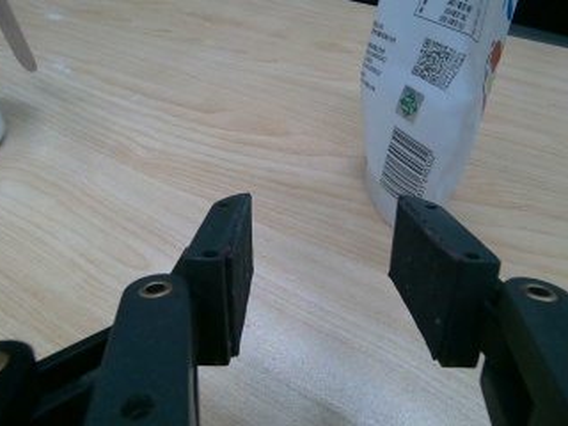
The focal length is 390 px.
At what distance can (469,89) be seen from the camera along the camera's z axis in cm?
14.0

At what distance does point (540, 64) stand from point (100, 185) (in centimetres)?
40.7

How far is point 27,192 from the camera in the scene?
19.4cm

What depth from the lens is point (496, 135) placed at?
26.4 cm

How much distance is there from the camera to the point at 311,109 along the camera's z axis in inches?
10.80

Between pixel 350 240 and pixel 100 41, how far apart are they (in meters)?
0.300

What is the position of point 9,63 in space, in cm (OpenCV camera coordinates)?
(-21.1, -11.6, 29.9)

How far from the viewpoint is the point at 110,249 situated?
170mm

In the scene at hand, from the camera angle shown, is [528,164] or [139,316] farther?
[528,164]

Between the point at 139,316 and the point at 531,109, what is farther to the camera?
the point at 531,109

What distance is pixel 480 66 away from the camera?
0.138 meters

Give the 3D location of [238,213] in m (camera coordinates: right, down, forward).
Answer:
(-0.011, 0.000, 0.093)

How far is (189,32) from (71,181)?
23.1cm

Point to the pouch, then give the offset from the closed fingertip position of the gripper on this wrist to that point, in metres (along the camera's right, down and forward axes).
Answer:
(435, 98), offset (0.048, -0.051, 0.037)

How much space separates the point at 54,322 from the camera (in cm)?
14.3

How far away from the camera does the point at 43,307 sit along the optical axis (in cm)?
14.7

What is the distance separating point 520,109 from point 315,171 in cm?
19.4

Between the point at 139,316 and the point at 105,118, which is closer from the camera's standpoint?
the point at 139,316
